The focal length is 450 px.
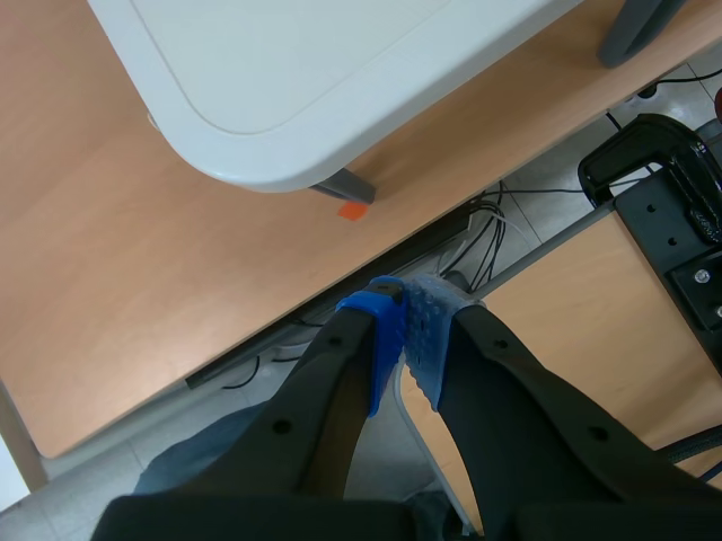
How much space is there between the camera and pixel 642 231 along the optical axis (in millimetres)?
345

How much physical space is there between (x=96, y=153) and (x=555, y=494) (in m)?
0.559

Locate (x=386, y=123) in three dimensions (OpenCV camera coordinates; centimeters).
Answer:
(0.9, -6.9, 19.4)

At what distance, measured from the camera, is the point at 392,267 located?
0.581m

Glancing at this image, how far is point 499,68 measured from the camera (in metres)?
0.379

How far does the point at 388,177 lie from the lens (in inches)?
16.05

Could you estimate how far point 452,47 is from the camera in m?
0.176

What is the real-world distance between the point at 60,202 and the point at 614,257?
1.882 ft

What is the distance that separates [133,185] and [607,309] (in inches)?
18.93

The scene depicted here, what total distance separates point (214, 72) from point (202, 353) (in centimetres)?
33.7

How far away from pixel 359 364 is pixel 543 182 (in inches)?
38.12

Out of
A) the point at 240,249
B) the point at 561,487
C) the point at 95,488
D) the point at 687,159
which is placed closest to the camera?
the point at 561,487

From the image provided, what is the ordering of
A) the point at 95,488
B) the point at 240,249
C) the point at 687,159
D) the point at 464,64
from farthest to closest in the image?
the point at 95,488, the point at 240,249, the point at 687,159, the point at 464,64

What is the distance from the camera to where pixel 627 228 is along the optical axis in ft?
1.155

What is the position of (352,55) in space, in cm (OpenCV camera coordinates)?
(-0.5, -9.4, 18.4)

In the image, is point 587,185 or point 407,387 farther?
point 587,185

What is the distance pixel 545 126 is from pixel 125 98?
1.404 feet

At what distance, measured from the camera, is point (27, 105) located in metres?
0.505

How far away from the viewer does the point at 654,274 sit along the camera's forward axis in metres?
0.349

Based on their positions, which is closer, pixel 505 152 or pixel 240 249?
pixel 505 152

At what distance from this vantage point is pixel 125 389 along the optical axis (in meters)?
0.495

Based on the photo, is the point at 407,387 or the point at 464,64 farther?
the point at 407,387

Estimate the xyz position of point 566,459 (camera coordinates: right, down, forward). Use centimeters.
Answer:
(3.0, 2.6, 6.5)
